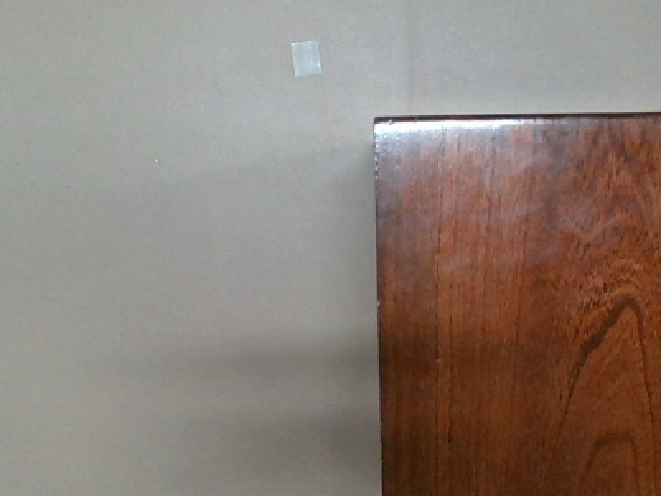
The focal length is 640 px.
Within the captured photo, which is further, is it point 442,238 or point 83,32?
point 83,32

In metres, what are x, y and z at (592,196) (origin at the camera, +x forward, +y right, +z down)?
(0.383, 0.160, -0.031)

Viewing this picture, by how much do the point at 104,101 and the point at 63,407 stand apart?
0.978 feet

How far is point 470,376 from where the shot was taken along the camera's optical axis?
15.61 inches

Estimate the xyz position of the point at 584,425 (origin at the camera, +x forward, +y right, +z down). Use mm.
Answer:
(396, 164, 115)

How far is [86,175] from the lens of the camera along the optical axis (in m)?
0.61

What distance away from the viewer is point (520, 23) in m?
0.58

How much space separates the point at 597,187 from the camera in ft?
1.26

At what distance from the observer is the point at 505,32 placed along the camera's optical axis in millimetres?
579

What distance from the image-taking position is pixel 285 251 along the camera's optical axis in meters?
0.61

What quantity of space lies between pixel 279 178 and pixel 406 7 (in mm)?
191

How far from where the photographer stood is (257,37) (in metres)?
0.59

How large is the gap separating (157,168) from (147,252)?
0.08 meters

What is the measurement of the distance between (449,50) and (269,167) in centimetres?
19.4

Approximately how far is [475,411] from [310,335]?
243mm

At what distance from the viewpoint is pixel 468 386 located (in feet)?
1.30

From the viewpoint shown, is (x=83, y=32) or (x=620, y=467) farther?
(x=83, y=32)

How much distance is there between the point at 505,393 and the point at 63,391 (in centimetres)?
44.4

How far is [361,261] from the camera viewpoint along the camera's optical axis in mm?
605

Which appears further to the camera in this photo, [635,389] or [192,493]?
[192,493]

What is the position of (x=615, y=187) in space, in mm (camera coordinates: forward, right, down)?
(382, 174, -37)
